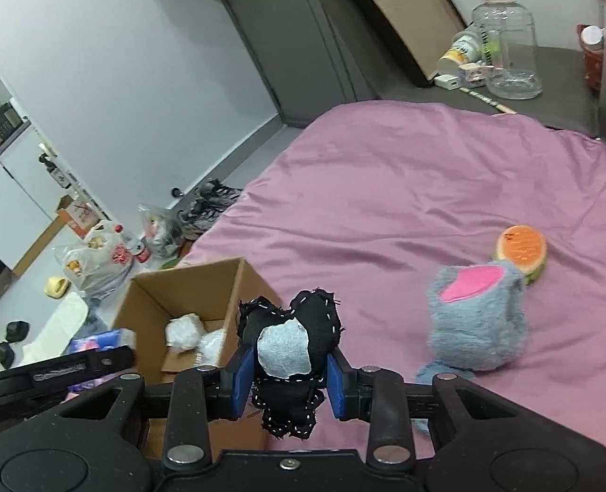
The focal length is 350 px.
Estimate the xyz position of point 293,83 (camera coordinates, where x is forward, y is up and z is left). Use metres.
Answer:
(1.468, 0.737, 0.036)

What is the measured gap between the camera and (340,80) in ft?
4.190

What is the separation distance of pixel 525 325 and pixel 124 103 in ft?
4.634

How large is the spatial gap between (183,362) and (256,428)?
143mm

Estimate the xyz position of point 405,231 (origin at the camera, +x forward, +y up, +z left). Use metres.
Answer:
(0.385, 0.018, -0.115)

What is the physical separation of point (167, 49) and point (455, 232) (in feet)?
4.448

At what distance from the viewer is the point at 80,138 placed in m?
1.085

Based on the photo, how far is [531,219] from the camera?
1.065 ft

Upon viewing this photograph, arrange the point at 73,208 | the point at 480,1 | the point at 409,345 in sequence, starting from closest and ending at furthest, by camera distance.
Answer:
the point at 409,345
the point at 480,1
the point at 73,208

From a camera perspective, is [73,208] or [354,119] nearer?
[354,119]

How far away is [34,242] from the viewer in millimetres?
1961

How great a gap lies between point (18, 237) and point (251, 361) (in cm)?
265.1

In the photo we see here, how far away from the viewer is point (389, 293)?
0.339 m

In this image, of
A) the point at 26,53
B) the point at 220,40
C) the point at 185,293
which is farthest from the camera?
the point at 220,40

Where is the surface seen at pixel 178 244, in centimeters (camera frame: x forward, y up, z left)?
(131.3, 1.0, 48.6)

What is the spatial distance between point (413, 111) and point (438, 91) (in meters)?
0.190

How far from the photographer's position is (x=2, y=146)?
1.642 meters

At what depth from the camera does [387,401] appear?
77 mm

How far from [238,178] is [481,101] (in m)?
1.162

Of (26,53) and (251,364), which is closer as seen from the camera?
(251,364)

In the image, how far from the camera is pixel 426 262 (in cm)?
34.2

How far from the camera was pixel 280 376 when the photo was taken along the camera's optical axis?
0.127 metres

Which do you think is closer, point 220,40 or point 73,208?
point 220,40
